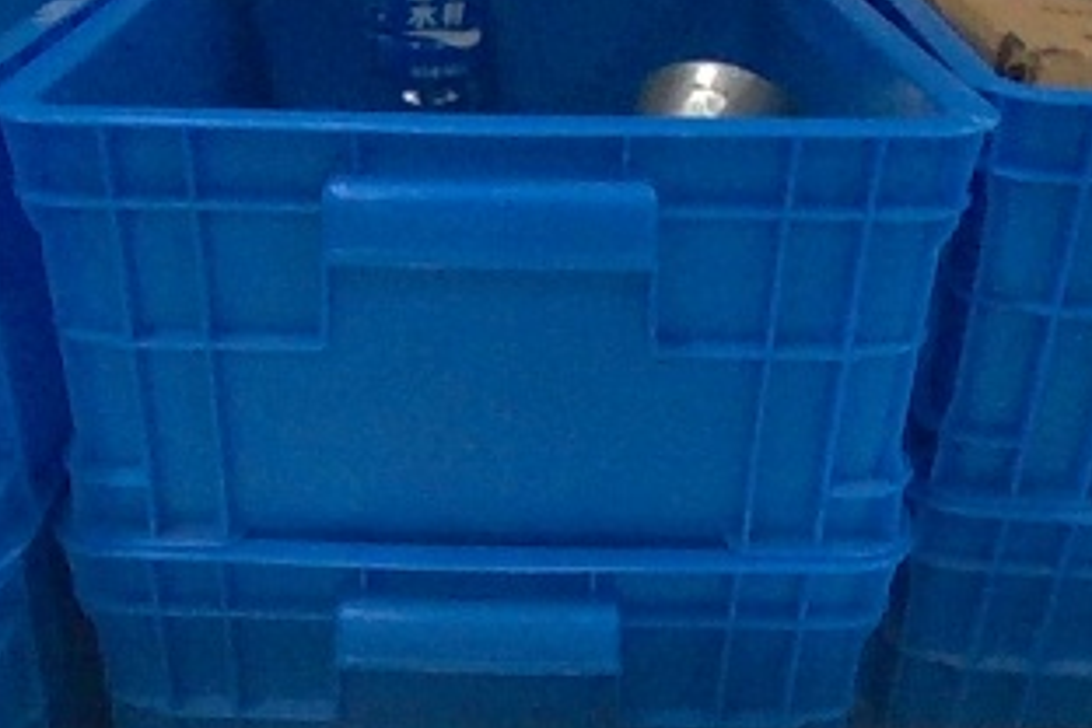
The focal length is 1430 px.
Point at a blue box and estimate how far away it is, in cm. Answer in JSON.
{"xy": [551, 323], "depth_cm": 46.6}
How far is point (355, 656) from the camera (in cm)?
51.7
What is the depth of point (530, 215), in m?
0.429
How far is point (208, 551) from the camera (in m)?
0.508
